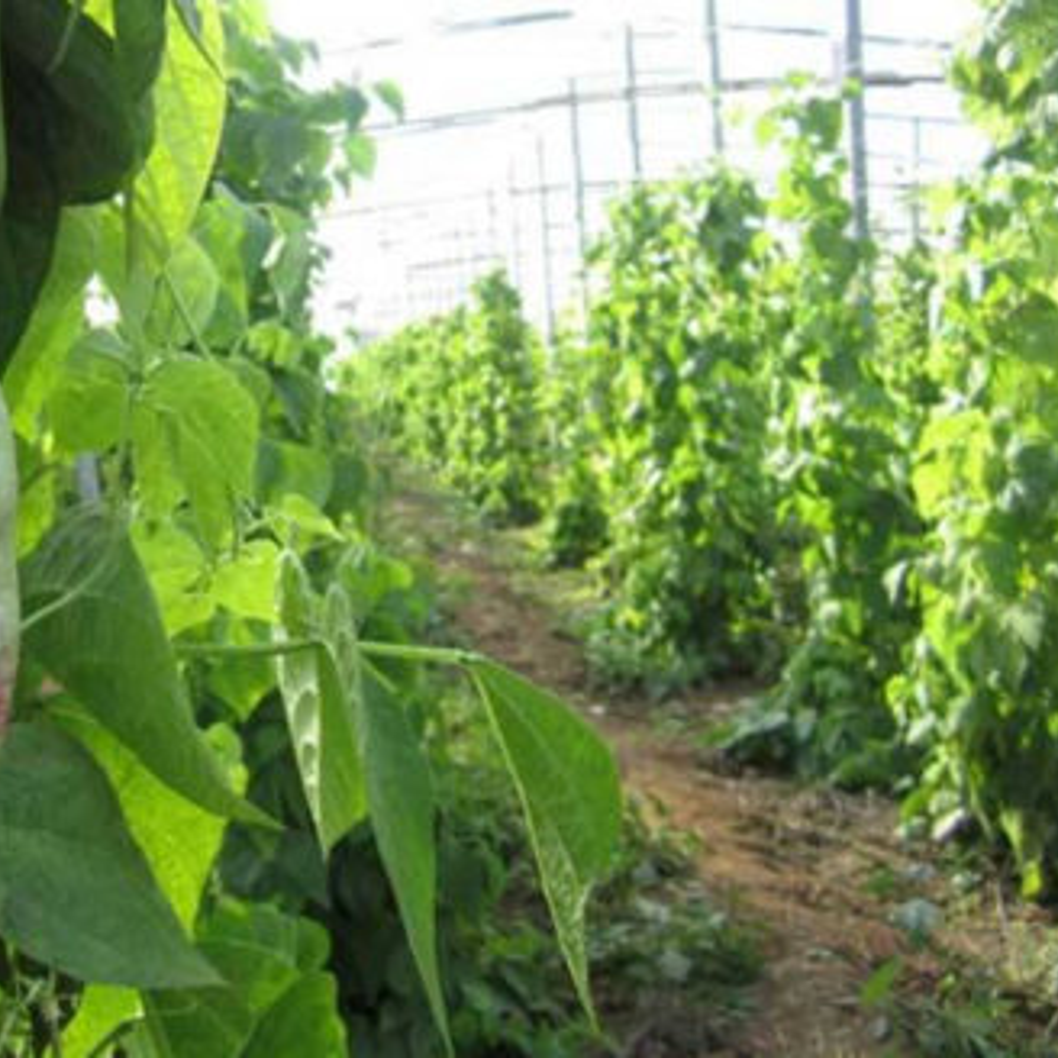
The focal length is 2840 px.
In the real world, the longest dimension of the green leaf seen at (559, 801) is about three inches.
